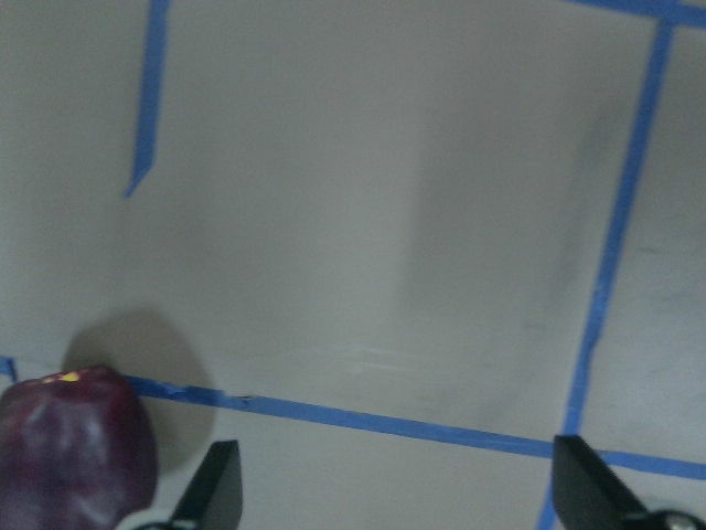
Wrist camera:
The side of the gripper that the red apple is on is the left.
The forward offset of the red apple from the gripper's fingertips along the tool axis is 6.2 cm.
